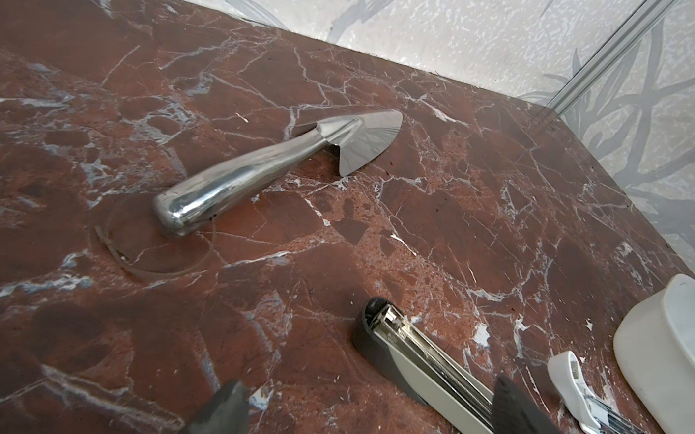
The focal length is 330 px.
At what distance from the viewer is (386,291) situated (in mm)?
245

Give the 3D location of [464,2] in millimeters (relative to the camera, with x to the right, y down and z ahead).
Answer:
(181, -309, 490)

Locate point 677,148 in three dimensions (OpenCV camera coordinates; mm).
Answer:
(642, -126, 597)

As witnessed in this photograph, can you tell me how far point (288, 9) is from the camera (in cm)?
41.9

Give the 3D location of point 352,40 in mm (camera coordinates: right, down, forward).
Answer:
(9, -241, 479)

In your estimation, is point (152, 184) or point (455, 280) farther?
point (455, 280)

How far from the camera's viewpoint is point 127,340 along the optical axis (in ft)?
0.549

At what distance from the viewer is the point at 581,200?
1.633 ft

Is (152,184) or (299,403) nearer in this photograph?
(299,403)

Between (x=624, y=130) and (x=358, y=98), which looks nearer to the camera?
(x=358, y=98)

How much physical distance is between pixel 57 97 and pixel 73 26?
7.9 centimetres

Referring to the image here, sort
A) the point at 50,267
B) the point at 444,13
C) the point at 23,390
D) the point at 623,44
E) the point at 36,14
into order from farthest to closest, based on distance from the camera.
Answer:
the point at 623,44, the point at 444,13, the point at 36,14, the point at 50,267, the point at 23,390

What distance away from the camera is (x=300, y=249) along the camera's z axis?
23.5 cm

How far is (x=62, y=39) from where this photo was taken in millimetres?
252

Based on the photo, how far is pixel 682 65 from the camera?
585mm

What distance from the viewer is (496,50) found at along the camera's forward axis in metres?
0.585

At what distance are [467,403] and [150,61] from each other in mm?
328

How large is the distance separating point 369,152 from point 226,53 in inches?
6.44

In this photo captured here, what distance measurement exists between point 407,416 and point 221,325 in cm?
12.0

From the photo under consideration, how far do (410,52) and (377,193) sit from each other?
330mm

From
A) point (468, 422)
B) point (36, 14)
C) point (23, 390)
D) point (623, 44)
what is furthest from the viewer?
point (623, 44)

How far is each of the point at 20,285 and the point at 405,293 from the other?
0.704ft

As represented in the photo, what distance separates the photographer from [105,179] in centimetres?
20.7
